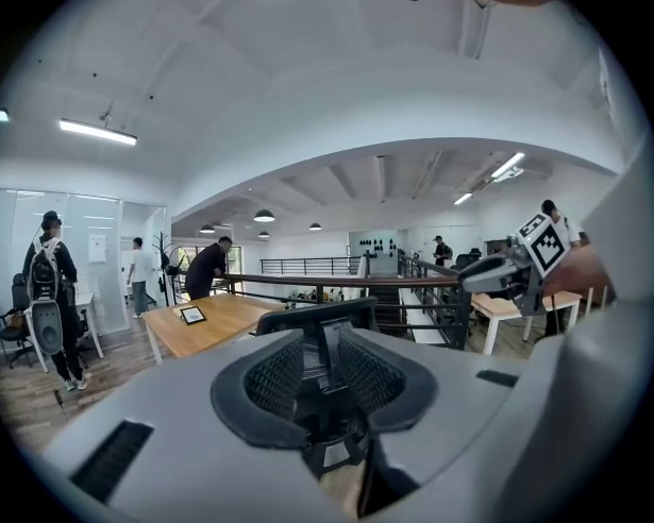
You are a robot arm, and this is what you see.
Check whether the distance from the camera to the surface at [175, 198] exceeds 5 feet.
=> Yes.
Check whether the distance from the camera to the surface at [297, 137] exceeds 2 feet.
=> Yes.
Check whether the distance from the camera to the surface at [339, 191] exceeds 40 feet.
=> No.
